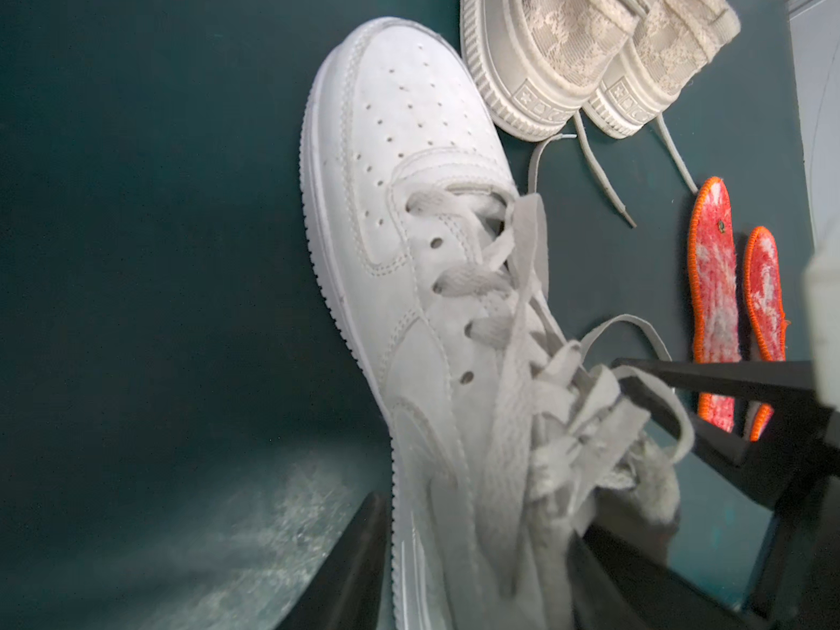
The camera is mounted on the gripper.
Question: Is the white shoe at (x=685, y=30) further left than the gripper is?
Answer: No.

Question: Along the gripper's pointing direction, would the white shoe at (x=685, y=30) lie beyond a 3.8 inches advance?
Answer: Yes.

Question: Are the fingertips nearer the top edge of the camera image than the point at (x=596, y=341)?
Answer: No.

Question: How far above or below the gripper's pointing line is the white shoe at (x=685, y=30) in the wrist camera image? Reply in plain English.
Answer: In the end effector frame, the vertical misalignment between the approach axis and the white shoe at (x=685, y=30) is 5.1 inches up.

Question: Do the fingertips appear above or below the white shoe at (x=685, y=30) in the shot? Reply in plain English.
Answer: The fingertips appear below the white shoe at (x=685, y=30) in the shot.

